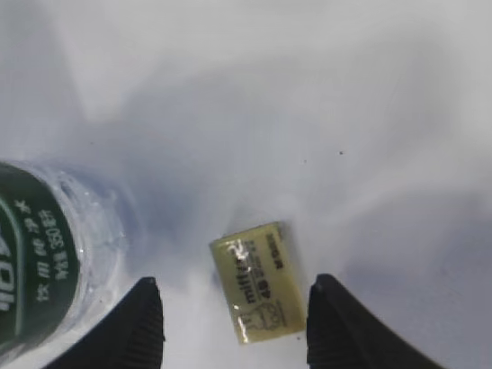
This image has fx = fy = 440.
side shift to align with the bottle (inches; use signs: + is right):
-1.9
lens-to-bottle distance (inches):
4.4
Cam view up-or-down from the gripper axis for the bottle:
up
